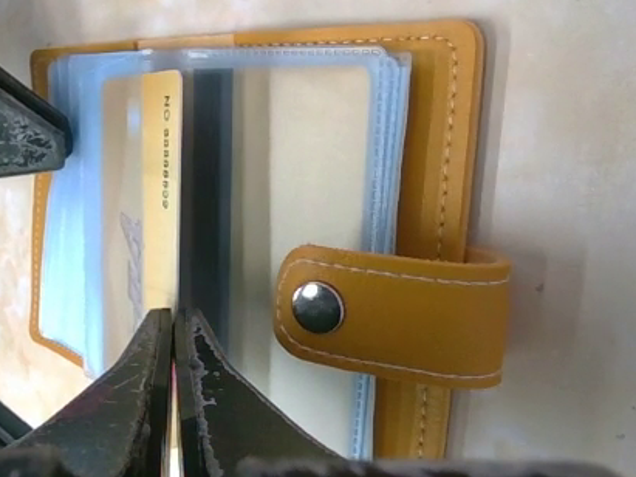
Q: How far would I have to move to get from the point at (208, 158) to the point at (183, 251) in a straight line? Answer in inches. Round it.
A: 1
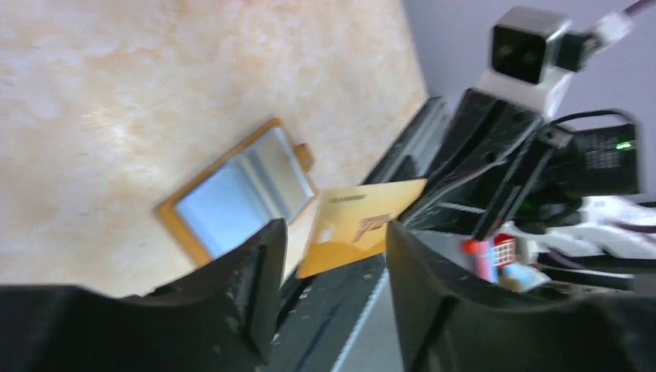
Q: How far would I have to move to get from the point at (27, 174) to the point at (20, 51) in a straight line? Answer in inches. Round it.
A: 3
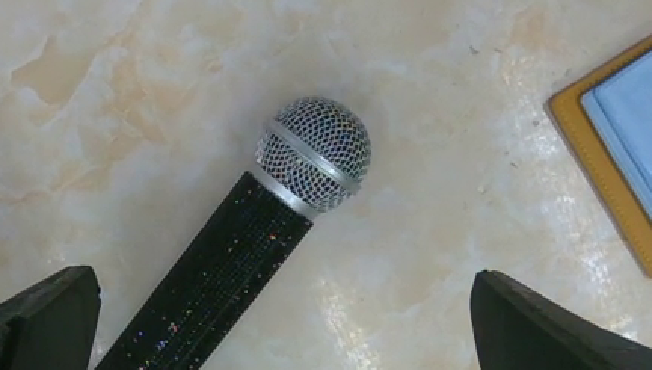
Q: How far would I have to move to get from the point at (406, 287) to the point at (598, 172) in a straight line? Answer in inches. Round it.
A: 4
